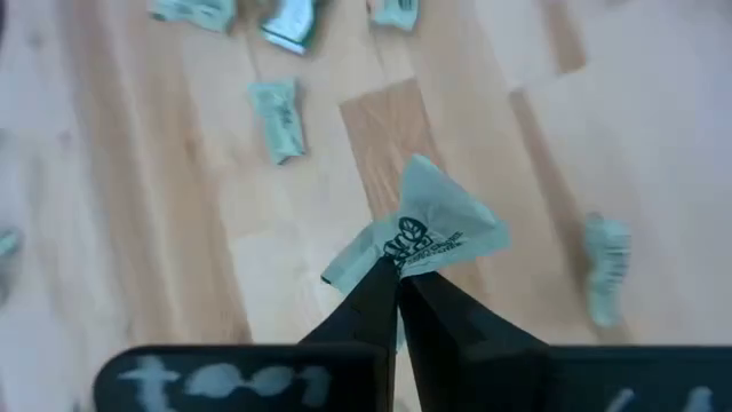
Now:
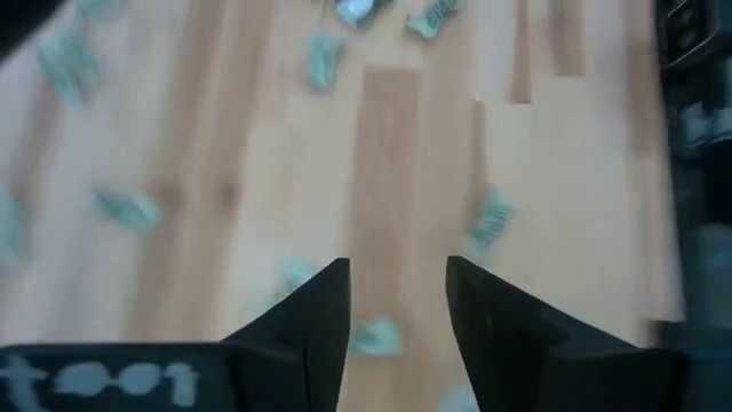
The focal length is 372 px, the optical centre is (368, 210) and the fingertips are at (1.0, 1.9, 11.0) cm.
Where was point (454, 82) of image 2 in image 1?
[467, 77]
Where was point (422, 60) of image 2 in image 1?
[411, 62]
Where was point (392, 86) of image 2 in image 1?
[388, 114]
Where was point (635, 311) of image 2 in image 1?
out of view
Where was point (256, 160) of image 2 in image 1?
[249, 281]
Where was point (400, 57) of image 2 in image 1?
[381, 70]
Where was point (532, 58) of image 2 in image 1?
[569, 4]
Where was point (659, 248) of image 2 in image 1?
out of view
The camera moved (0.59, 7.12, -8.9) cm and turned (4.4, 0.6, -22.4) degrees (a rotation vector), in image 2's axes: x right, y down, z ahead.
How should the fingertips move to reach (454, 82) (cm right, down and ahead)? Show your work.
Same point in image 1: (467, 77)
Lens distortion: small
With the camera's turn undone = (467, 77) rotated by (-4.4, -0.6, 22.4) degrees = (498, 154)
Disparity in y = 154 - 82 = 72 px
Pixels from centre = 154 - 210 = -56 px
Depth = (focal length · move down - pixels from centre · move ahead) / disparity = (372 · 7.12 - (-56) · (-8.9)) / 72 = (2648.64 - 498.4) / 72 = 2150.24 / 72 = 29.9 cm
Right of the camera = (x - centre x) · depth / focal length = (454 - 368) · 29.9 / 372 = 6.9 cm
Down from the camera = (y - centre y) · depth / focal length = (82 - 210) · 29.9 / 372 = -10.3 cm
Offset = (right, down, depth) - fingertips = (6.9, -10.3, 29.9) - (1.0, 1.9, 11.0) = (5.9, -12.2, 18.9) cm
Between the fingers? no
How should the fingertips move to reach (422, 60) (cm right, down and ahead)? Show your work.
Same point in image 1: (411, 62)
Lens distortion: small
With the camera's turn undone = (411, 62) rotated by (-4.4, -0.6, 22.4) degrees = (452, 119)
Disparity in y = 119 - 60 = 59 px
Pixels from centre = 119 - 210 = -91 px
Depth = (focal length · move down - pixels from centre · move ahead) / disparity = (372 · 7.12 - (-91) · (-8.9)) / 59 = (2648.64 - 809.9) / 59 = 1838.74 / 59 = 31.2 cm
Right of the camera = (x - centre x) · depth / focal length = (422 - 368) · 31.2 / 372 = 4.5 cm
Down from the camera = (y - centre y) · depth / focal length = (60 - 210) · 31.2 / 372 = -12.6 cm
Offset = (right, down, depth) - fingertips = (4.5, -12.6, 31.2) - (1.0, 1.9, 11.0) = (3.5, -14.5, 20.2) cm
Between the fingers? no
